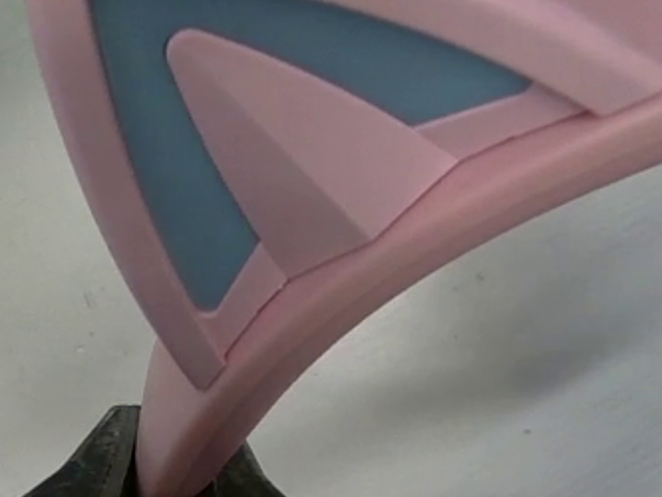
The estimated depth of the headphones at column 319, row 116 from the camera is 7 centimetres.
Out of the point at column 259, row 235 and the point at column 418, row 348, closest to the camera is the point at column 259, row 235.
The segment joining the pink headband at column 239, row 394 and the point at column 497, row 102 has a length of 4 centimetres.
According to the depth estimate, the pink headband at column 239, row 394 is 9 centimetres from the camera.
